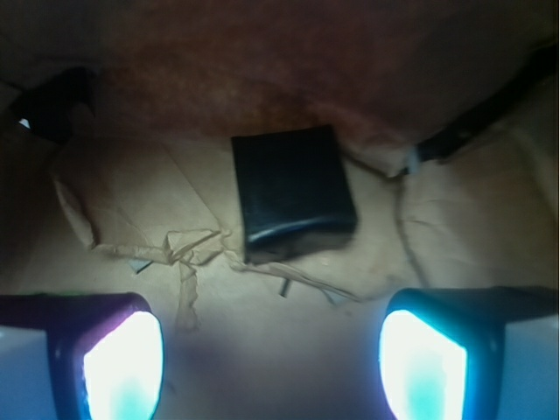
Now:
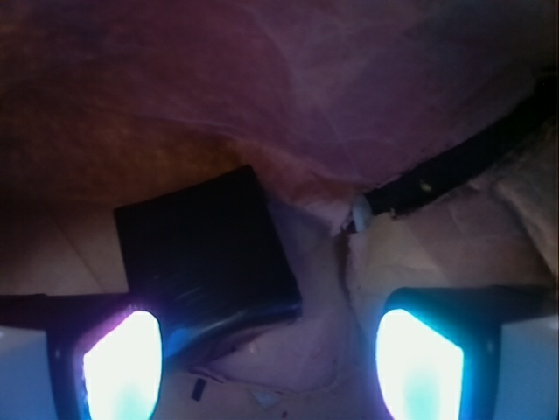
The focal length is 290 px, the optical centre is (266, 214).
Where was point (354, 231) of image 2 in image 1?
[408, 173]
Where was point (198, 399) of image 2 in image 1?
[284, 296]
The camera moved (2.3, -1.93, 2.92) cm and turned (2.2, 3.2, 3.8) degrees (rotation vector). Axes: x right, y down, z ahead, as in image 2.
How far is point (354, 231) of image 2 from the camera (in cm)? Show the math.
In image 1: (408, 173)
Lens distortion: small
Without the rotation = (408, 173) rotated by (-2.2, -3.2, -3.8) degrees = (385, 177)
Shift in y = 177 - 231 = -54 px
Pixels from centre = 177 - 214 = -37 px
Depth = (focal length * move down - pixels from centre * move ahead) / shift = (290 * (-1.93) - (-37) * 2.92) / (-54) = (-559.7 - (-108.04)) / (-54) = -451.66 / (-54) = 8.4 cm
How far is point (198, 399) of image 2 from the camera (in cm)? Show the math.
In image 1: (284, 296)
Lens distortion: too large to triangulate
Depth by eye ~ 8.2 cm
